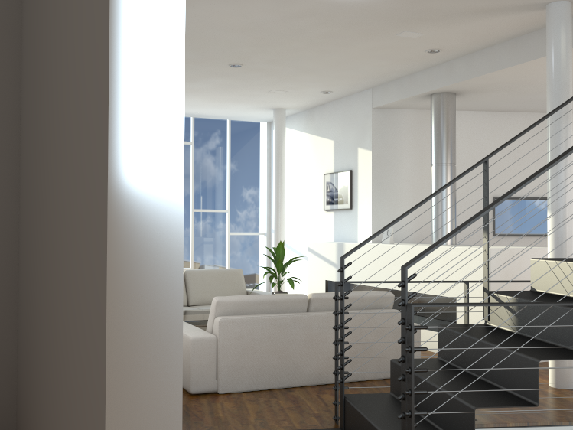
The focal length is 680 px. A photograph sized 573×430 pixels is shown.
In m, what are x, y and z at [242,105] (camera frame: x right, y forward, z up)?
(-0.51, 7.78, 1.26)

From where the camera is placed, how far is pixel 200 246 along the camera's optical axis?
28.3ft

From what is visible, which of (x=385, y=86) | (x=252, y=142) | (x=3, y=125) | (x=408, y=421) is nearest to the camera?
(x=408, y=421)

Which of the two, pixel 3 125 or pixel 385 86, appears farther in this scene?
pixel 385 86

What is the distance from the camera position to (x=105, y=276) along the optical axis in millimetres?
1128

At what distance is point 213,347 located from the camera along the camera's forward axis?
3.97 m

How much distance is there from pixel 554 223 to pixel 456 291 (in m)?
1.14

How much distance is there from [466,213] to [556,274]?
3.79 m

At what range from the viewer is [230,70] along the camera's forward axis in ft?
20.0

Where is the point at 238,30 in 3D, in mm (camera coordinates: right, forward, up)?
(-349, 4880, 1329)

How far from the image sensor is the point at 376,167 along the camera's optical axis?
22.6ft

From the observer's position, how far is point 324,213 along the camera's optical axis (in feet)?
25.3

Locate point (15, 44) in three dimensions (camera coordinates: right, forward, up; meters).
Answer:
(-1.19, 2.91, 0.75)

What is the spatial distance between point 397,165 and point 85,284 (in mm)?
5841

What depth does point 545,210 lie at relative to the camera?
23.9ft

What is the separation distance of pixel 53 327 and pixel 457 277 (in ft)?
13.1

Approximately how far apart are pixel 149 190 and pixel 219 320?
114 inches

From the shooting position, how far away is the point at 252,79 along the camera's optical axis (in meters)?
6.48

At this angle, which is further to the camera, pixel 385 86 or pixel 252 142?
pixel 252 142

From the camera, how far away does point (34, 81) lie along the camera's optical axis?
7.71 ft

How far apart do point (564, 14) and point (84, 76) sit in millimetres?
3786

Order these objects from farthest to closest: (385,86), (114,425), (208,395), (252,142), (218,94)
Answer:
(252,142) > (218,94) > (385,86) > (208,395) > (114,425)

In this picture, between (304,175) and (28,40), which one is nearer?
(28,40)
